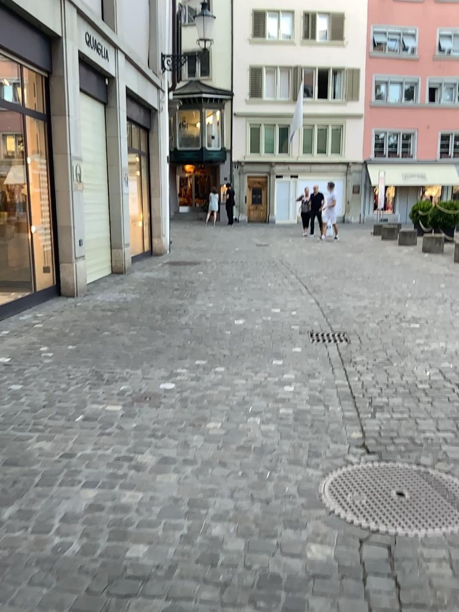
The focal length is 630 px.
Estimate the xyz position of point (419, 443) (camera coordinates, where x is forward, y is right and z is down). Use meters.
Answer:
(3.38, 1.04, 0.75)

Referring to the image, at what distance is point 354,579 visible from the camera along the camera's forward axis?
2.14m

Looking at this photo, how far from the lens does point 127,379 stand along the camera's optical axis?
4.47 m

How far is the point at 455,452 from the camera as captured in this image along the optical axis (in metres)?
3.24

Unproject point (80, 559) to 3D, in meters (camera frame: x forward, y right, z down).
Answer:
(2.24, -0.53, 0.91)

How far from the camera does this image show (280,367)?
4.88m

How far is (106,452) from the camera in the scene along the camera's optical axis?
3.20 m

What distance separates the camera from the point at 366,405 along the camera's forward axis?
4.04 meters

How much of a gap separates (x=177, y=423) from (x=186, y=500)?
97 cm

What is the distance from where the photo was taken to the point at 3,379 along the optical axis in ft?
14.4

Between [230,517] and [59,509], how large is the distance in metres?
0.71

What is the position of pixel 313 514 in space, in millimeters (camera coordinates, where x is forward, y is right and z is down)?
(2607, 352, 878)

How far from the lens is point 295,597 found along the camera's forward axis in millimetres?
2042

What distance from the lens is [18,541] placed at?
2361 millimetres
